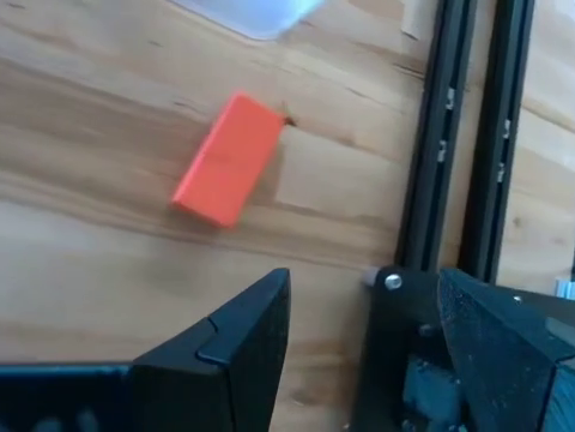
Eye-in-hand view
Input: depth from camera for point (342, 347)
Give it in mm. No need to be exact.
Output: 237 millimetres
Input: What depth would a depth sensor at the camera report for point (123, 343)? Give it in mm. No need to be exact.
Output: 198 millimetres
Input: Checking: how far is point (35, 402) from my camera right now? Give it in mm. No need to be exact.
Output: 38 millimetres
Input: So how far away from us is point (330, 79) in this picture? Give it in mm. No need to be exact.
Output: 239 millimetres
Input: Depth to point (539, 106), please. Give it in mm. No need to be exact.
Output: 306 millimetres
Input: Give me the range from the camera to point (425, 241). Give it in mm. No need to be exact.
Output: 249 millimetres
